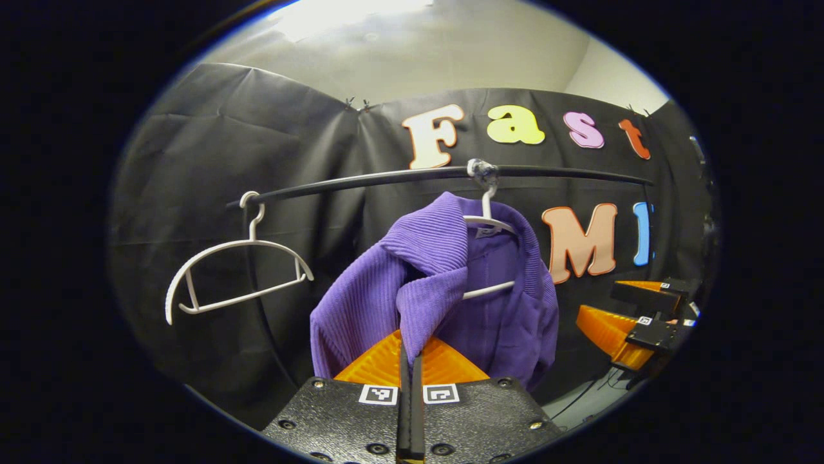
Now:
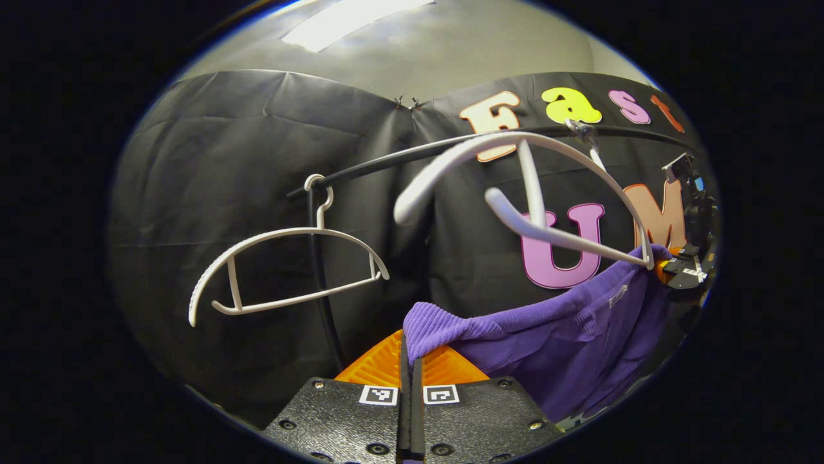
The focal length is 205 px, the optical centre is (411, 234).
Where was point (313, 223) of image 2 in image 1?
[246, 234]
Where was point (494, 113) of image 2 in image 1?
[435, 125]
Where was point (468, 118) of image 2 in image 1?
[410, 127]
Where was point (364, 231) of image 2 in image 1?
[293, 233]
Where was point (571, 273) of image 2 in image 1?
hidden
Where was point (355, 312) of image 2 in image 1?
[285, 307]
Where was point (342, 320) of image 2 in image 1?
[274, 314]
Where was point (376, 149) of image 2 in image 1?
[315, 152]
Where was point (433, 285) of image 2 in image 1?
hidden
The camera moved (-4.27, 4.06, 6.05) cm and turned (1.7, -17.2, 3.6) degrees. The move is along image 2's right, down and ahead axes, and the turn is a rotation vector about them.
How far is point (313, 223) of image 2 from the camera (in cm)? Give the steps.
Same point in image 1: (246, 234)
Lens distortion: too large to triangulate
Estimated depth ≈ 26.7 cm
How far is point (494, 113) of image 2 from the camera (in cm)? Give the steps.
Same point in image 1: (435, 125)
Lens distortion: too large to triangulate
Estimated depth ≈ 62.6 cm
